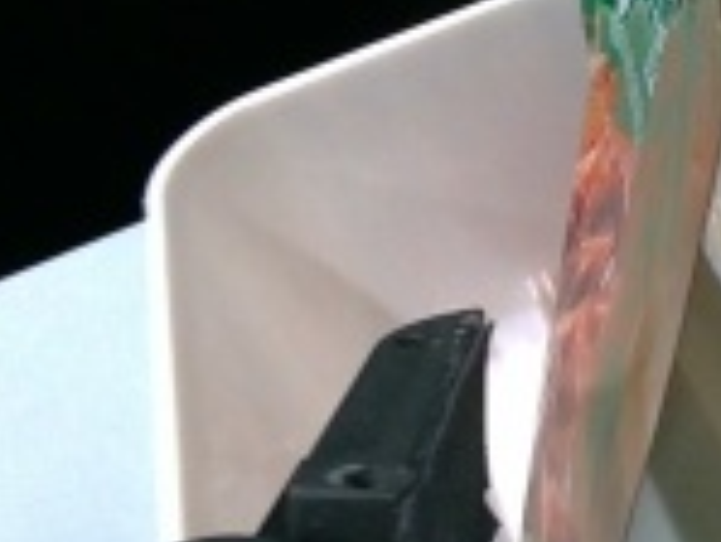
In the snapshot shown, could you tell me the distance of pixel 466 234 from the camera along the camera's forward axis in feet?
0.866

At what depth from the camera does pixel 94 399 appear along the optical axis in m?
0.336

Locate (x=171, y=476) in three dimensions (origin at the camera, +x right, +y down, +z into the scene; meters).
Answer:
(-0.027, 0.031, 0.165)

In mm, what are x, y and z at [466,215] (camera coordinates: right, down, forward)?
(27, -14, 261)

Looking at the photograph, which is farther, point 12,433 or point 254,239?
point 12,433

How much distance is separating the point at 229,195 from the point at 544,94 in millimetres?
75

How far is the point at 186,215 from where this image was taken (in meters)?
0.226

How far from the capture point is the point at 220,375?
203 mm

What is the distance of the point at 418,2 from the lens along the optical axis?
0.954 metres

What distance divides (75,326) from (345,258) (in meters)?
0.138

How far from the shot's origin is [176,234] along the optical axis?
21.8cm

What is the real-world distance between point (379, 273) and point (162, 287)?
0.076m

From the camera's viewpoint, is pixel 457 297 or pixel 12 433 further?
pixel 12 433

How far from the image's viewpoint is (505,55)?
0.237 m

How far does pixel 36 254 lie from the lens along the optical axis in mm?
1141

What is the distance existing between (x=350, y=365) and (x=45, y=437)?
0.113 metres

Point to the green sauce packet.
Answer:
[636, 220]
